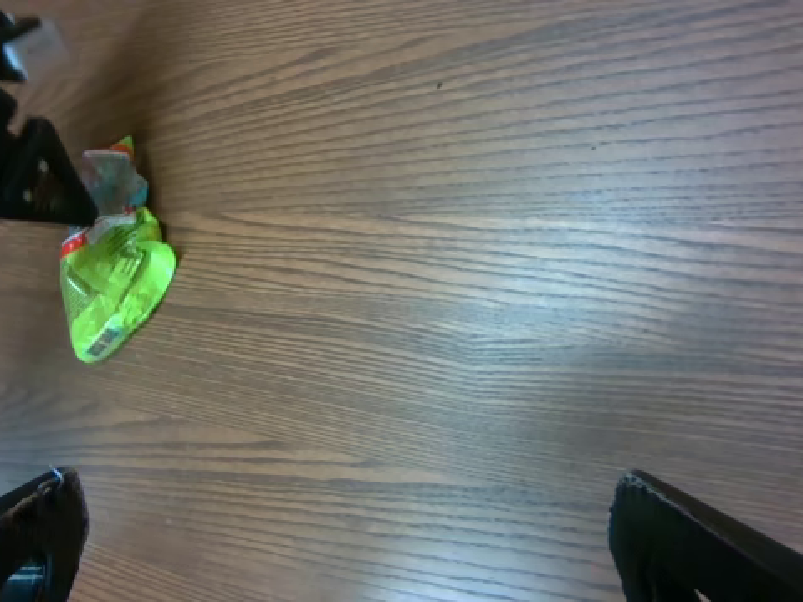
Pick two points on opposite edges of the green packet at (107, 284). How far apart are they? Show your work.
Physical span ≈ 9.4 cm
Opposite edges: (66, 306), (171, 251)
Span in pixels = √((171 - 66)² + (306 - 251)²) = 119 px
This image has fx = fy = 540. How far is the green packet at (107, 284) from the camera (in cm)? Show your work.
Distance from the camera = focal length × physical span / span in pixels = 540 × 9.4 / 119 = 42.7 cm
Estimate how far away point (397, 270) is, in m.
0.36
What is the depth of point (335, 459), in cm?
37.5
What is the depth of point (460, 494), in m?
0.34
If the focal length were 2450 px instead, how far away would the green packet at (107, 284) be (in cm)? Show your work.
Distance from the camera = focal length × physical span / span in pixels = 2450 × 9.4 / 119 = 193.5 cm
